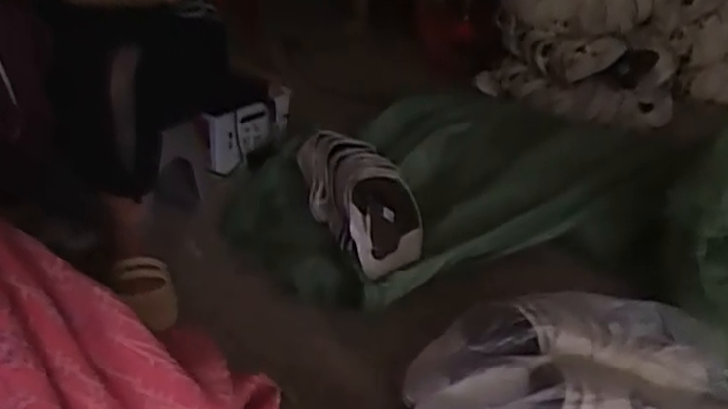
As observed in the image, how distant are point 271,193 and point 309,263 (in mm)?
186

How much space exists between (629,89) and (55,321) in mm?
1441

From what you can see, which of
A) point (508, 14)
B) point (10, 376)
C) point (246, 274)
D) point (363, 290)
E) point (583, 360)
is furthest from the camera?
point (508, 14)

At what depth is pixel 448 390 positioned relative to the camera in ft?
2.999

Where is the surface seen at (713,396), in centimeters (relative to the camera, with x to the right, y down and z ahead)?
(44.1, 24.2, 92.3)

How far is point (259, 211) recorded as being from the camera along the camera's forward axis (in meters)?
1.302

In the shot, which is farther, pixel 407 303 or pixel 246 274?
pixel 246 274

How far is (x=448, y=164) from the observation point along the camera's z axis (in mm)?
1262

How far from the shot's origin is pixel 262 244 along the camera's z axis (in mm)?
1272

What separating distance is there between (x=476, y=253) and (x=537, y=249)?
0.105 metres

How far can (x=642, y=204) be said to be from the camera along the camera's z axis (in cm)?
117.7

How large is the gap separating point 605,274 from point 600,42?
54.4 centimetres

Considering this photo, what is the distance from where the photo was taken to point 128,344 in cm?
27.8

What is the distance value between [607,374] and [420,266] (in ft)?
1.028

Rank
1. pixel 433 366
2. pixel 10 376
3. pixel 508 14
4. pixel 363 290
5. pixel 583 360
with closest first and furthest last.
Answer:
1. pixel 10 376
2. pixel 583 360
3. pixel 433 366
4. pixel 363 290
5. pixel 508 14

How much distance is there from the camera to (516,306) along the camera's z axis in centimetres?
100.8

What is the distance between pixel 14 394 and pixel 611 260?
104.3 cm

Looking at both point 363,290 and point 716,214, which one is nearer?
point 716,214

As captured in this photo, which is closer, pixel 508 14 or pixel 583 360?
pixel 583 360

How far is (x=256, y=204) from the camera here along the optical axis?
1320mm

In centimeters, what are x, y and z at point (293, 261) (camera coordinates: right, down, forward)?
(-11.8, 9.5, 122.6)

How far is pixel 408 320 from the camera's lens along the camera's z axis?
1079mm

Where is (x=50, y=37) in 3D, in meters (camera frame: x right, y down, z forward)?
(-0.437, -0.234, 1.023)
